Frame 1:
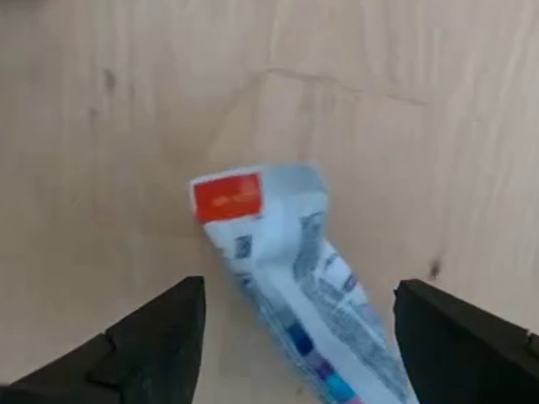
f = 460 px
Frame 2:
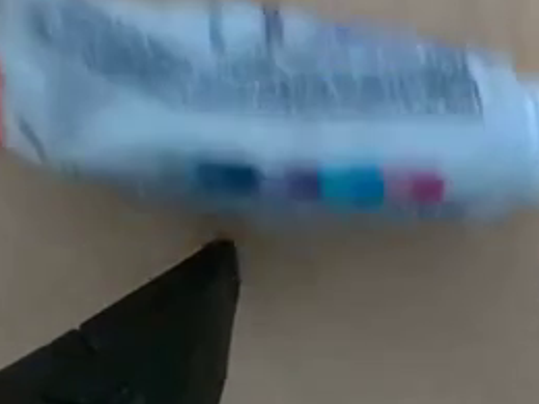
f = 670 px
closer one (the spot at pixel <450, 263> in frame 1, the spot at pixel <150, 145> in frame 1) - The spot at pixel <150, 145> in frame 1.
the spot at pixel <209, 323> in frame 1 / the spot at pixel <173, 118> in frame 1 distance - 0.06 metres.
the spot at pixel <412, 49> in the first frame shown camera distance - 0.13 metres.
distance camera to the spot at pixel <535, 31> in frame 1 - 0.14 metres.
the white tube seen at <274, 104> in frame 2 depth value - 0.09 metres.
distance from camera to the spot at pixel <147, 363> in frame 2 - 0.07 metres.
